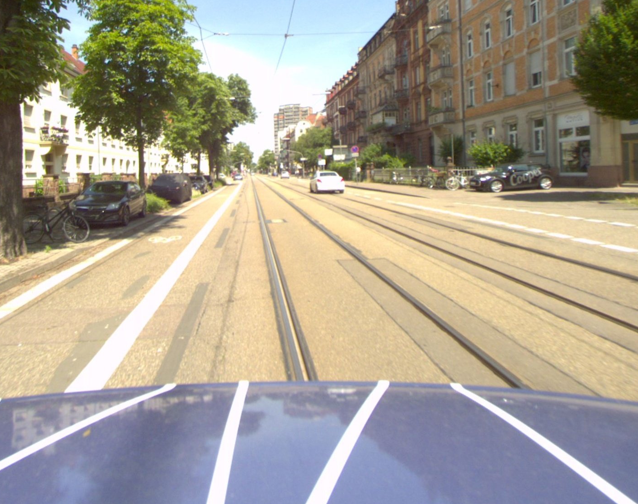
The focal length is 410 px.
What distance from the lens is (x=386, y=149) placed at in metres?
43.7

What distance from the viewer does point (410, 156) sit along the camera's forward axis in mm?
38794

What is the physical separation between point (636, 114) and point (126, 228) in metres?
18.0

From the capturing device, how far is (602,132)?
22.4 m

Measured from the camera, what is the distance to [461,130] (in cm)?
3515

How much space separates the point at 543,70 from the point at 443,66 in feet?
35.1

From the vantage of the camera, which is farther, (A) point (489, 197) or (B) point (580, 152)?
(B) point (580, 152)

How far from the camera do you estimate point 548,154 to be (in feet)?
86.4

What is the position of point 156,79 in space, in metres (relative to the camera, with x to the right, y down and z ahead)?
(-7.49, -7.78, 16.97)

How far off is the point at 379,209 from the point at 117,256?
10.4 metres

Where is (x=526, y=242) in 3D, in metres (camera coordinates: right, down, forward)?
(4.08, -0.29, 9.48)

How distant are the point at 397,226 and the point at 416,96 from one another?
35787mm

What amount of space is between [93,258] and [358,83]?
63318 millimetres

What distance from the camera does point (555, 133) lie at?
25434 mm

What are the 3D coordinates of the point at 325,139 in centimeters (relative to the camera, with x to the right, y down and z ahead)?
(78, -2040, 7425)

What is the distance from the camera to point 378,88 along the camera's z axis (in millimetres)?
54984

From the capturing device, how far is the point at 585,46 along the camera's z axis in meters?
16.7

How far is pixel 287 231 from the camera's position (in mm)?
10894

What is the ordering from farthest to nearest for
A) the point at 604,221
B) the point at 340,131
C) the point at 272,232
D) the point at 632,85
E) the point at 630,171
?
the point at 340,131 > the point at 630,171 > the point at 632,85 > the point at 604,221 > the point at 272,232

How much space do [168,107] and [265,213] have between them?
693cm

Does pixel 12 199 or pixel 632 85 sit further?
pixel 632 85

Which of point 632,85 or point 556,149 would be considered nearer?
point 632,85

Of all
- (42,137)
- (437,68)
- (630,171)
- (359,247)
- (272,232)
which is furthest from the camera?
(437,68)
